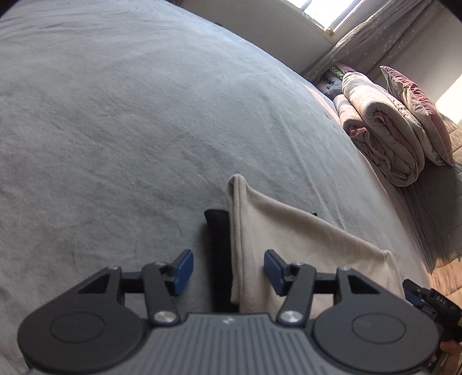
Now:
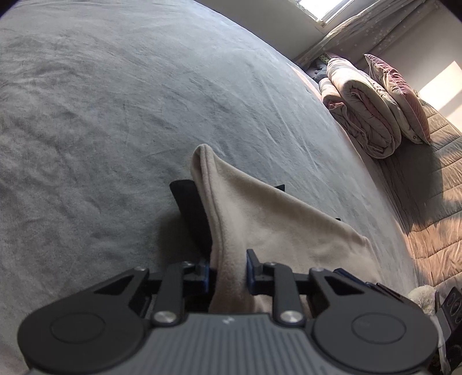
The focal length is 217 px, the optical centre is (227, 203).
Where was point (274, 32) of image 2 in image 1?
[280, 44]
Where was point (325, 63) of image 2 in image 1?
[337, 77]
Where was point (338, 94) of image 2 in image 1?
[359, 118]
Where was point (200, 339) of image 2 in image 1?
on the gripper
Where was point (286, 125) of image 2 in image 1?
[317, 194]
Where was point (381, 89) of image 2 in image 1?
[402, 108]
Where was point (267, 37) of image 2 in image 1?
[274, 50]
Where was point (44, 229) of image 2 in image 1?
out of view
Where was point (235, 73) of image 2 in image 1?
[248, 118]
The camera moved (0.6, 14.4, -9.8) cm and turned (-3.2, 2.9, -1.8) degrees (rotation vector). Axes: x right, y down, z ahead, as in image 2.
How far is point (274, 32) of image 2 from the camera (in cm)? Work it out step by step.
In image 1: (280, 44)
Lens distortion: too large to triangulate
Estimated depth ≈ 177.5 cm
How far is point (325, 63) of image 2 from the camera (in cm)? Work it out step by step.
In image 1: (337, 77)
Lens distortion: too large to triangulate
Estimated depth ≈ 163.1 cm
